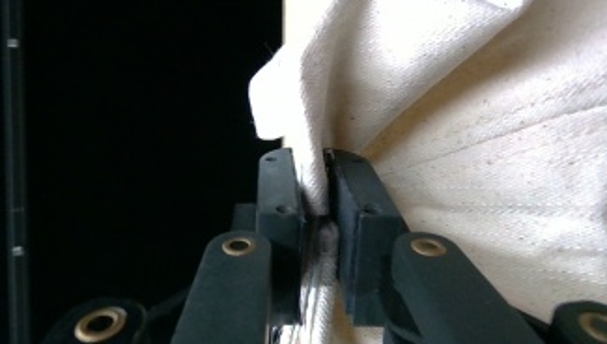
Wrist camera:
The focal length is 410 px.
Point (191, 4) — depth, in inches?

The depth is 48.5 in.

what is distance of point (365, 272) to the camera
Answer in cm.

Looks like 8.2 cm.

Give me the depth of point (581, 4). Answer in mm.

That's 125 mm.

